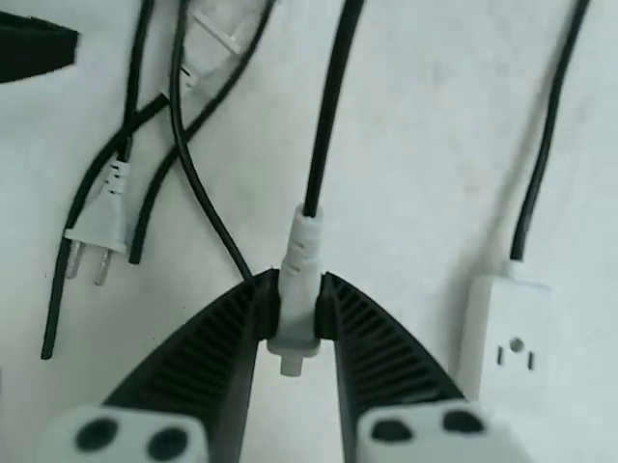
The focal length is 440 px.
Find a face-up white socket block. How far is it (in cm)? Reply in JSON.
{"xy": [508, 338], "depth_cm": 17.8}
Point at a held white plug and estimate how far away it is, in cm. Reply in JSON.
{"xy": [300, 241], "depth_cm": 11.9}
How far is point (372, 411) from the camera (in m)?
0.080
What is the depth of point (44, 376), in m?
0.197
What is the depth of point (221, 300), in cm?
11.5
